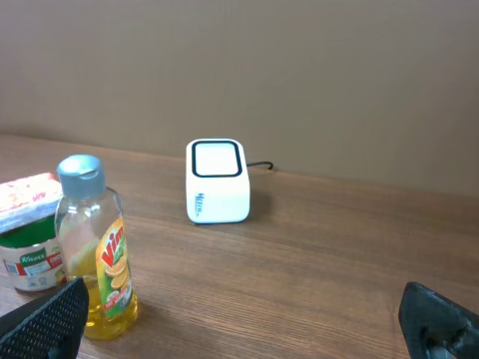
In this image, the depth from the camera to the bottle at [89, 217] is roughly 24.4cm.
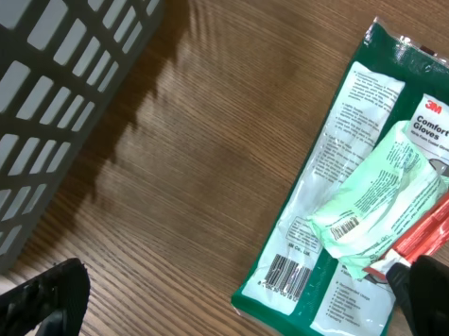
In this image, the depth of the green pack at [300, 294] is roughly 27.0cm.
